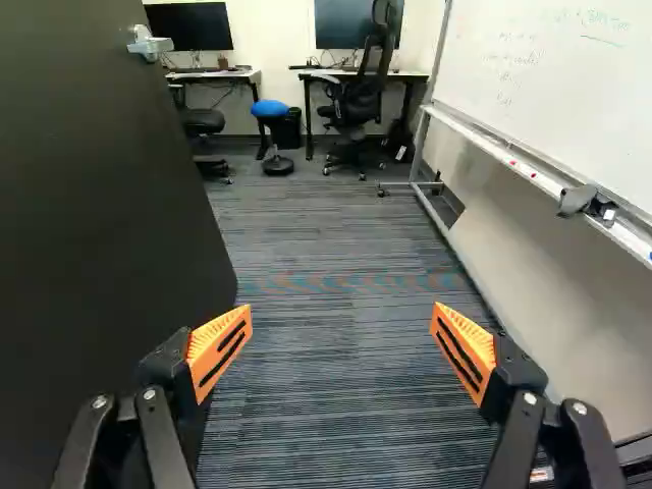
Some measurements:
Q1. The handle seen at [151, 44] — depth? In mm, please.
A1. 574

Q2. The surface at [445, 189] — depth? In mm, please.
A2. 2031

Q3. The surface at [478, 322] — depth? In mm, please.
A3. 1151

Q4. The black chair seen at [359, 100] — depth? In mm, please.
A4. 2010

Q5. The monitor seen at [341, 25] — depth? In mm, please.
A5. 2208

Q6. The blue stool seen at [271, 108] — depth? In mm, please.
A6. 1980

